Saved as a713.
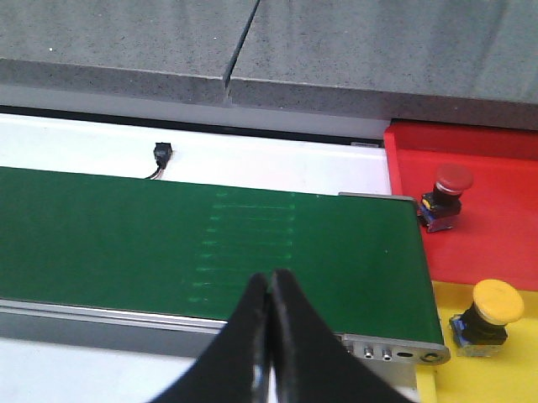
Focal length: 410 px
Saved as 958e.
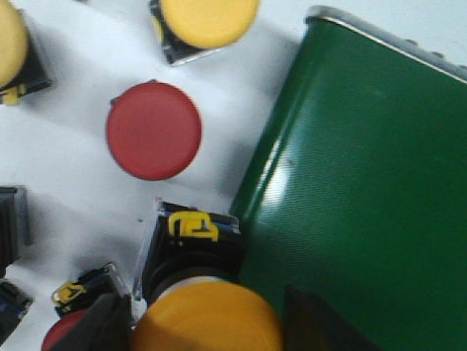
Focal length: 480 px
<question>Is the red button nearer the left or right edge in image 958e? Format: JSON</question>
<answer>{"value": "left"}</answer>
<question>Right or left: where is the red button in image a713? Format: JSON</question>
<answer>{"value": "right"}</answer>
